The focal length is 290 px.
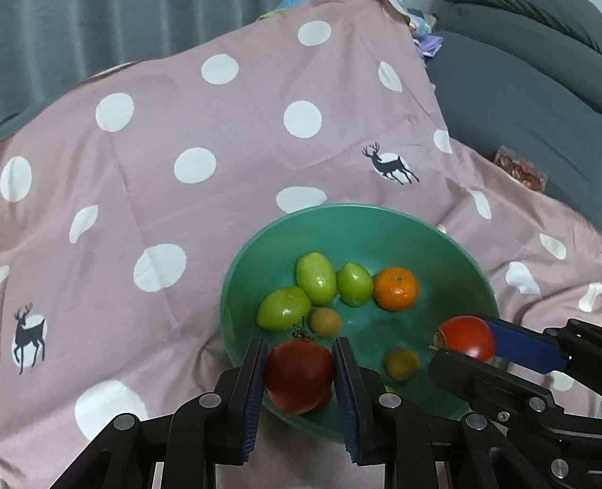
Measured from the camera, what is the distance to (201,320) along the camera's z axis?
10.08 inches

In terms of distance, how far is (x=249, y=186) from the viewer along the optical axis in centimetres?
41.3

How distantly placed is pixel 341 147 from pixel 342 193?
13.1cm

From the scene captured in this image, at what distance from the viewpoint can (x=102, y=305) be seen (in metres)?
0.259

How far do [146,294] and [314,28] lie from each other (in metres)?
0.546

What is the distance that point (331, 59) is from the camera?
46.2 centimetres

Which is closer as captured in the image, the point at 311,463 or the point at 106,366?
the point at 311,463

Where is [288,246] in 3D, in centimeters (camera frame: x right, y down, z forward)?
(-1.1, 0.2, 26.1)

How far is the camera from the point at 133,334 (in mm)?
239

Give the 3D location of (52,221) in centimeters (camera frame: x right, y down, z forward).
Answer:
(-40.0, -4.8, 34.2)

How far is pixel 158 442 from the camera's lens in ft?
0.190

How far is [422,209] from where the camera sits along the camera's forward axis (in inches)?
16.05

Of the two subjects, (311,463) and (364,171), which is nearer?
(311,463)

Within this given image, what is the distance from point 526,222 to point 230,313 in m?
0.551

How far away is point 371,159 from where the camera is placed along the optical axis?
488 mm

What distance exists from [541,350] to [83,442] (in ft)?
1.058

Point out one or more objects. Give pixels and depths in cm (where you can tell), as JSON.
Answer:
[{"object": "glossy round orange mandarin", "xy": [396, 289], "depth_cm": 25.0}, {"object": "dried stem", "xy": [303, 333]}]

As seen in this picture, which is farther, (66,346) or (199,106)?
(199,106)
